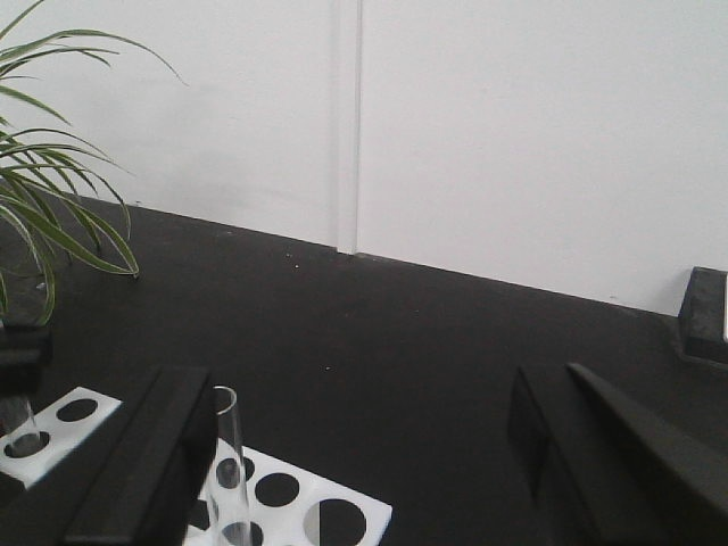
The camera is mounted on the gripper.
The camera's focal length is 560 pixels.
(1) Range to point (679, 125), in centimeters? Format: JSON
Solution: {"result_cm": 60.0}
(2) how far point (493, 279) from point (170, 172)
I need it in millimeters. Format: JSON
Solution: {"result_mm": 541}
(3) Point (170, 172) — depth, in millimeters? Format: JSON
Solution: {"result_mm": 917}
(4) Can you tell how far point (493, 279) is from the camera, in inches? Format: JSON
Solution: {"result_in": 29.5}
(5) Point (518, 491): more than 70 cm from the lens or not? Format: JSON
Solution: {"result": false}
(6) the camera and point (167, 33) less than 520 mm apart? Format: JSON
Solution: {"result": false}
